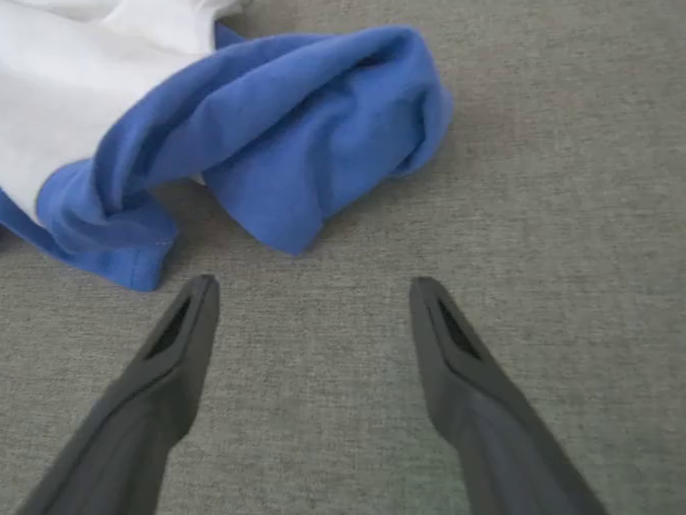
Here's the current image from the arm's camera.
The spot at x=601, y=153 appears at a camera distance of 17.3 centimeters.
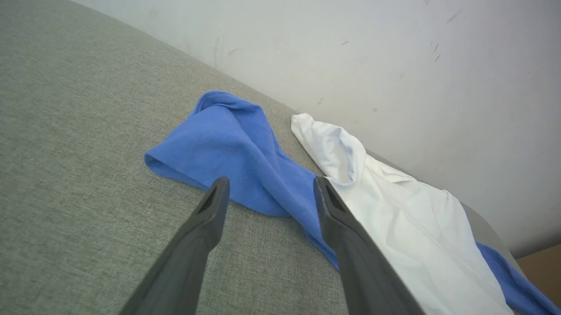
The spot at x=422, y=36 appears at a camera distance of 40.9 centimeters.
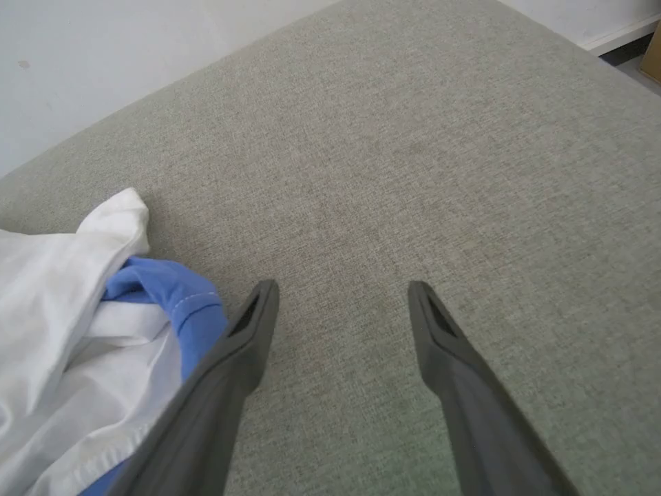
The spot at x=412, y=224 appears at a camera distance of 15.8 centimeters.
